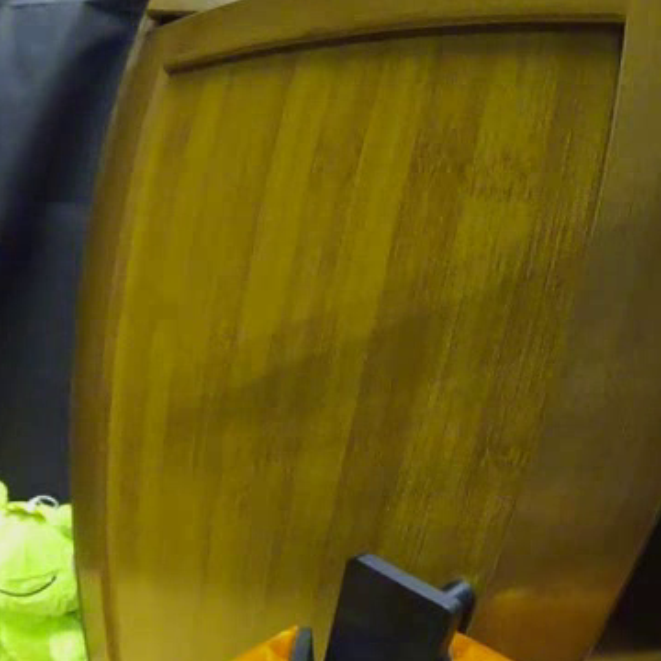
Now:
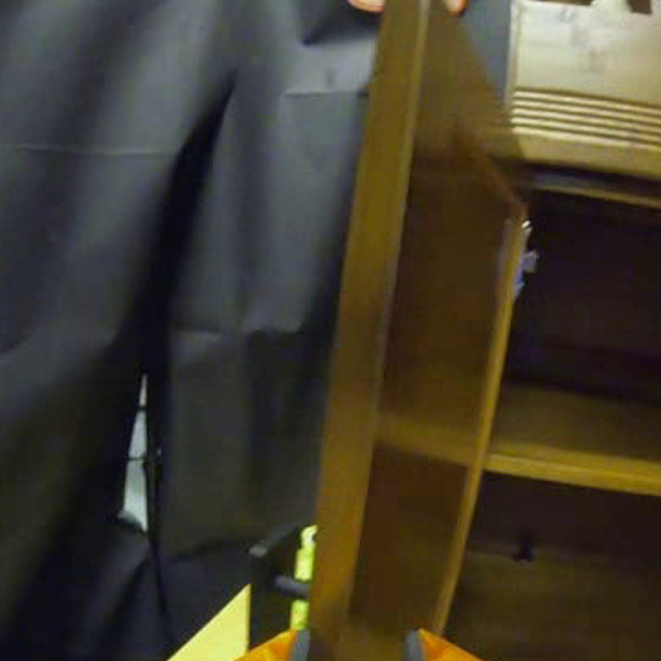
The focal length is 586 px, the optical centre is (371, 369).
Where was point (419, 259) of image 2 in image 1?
moved
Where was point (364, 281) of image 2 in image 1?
moved
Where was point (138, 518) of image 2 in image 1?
out of view
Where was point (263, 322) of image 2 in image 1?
out of view
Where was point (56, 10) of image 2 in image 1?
out of view
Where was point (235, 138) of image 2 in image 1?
out of view
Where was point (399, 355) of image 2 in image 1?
moved
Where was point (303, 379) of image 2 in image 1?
out of view
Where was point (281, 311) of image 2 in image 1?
out of view
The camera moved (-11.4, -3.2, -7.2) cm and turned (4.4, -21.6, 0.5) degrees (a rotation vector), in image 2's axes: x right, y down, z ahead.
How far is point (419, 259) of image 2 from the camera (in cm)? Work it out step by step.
Same point in image 1: it moved, so can't triangulate
Estimated depth ≈ 13.5 cm
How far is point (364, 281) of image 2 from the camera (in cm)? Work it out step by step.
Same point in image 1: it moved, so can't triangulate
Estimated depth ≈ 12.1 cm
